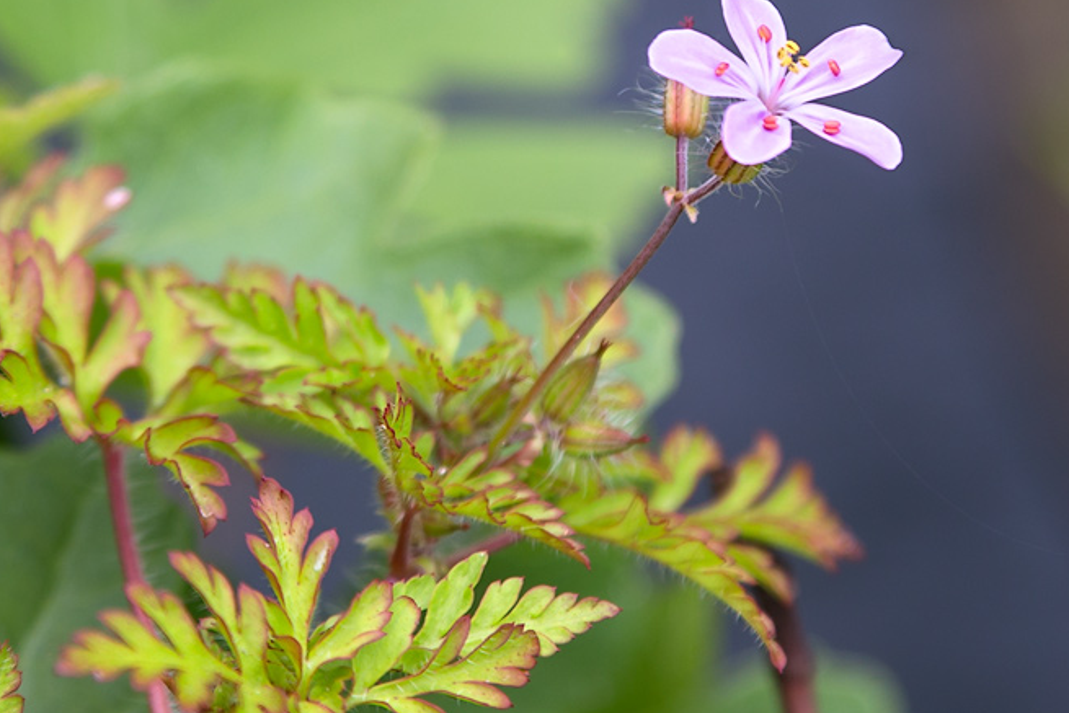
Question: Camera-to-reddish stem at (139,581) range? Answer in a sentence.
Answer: The camera sees the reddish stem at (139,581) at a depth of 15.5 centimetres.

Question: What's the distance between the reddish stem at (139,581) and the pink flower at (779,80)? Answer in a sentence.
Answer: The real-world distance between the reddish stem at (139,581) and the pink flower at (779,80) is approximately 5.3 centimetres.

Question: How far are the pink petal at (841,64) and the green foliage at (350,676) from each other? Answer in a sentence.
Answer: The vector from the pink petal at (841,64) to the green foliage at (350,676) has a length of 4.8 centimetres.

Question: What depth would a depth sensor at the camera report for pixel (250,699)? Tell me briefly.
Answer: Along the camera's viewing axis, pixel (250,699) is 13.3 centimetres out.

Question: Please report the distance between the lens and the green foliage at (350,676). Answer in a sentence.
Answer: Relative to the camera, the green foliage at (350,676) sits at a depth of 14.2 centimetres.

